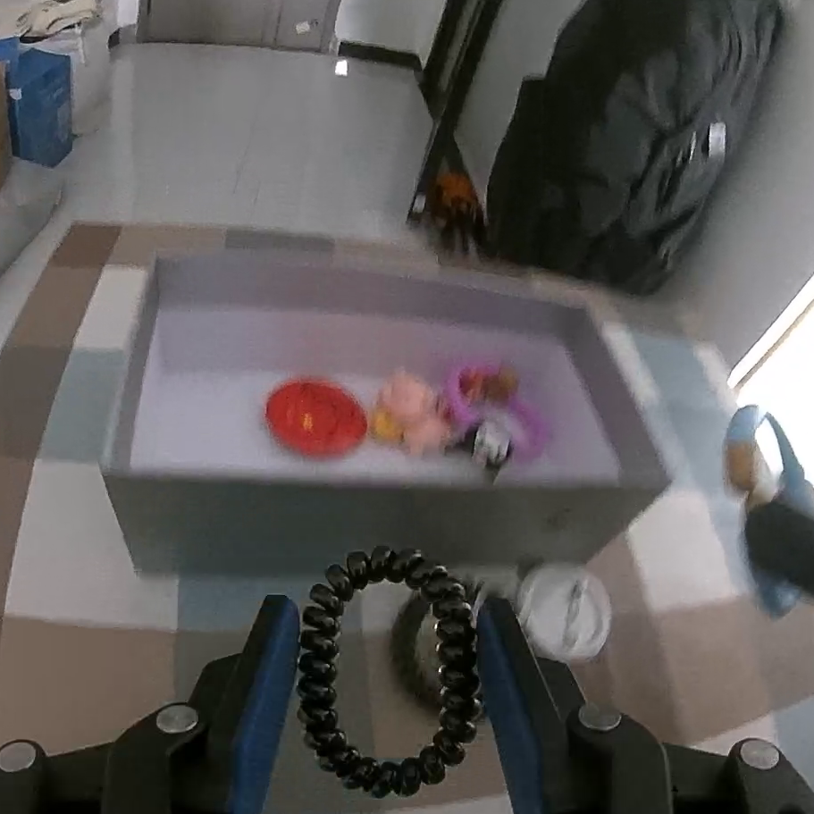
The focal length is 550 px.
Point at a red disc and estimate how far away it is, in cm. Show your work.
Pixel: (316, 416)
Edges: (263, 416), (367, 420)
Size in pixels = sqrt((367 - 263)^2 + (420 - 416)^2) = 104 px
True size: about 4.3 cm
Depth = focal length * true size / size in pixels = 550 * 4.3 / 104 = 22.7 cm
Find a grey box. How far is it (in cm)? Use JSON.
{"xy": [368, 510], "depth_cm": 15.6}
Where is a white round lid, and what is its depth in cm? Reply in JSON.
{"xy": [565, 613], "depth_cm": 20.5}
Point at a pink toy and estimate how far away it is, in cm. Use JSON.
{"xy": [413, 412], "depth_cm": 22.0}
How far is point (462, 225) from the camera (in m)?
1.08
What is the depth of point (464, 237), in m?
1.07
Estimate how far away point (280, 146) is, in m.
1.23
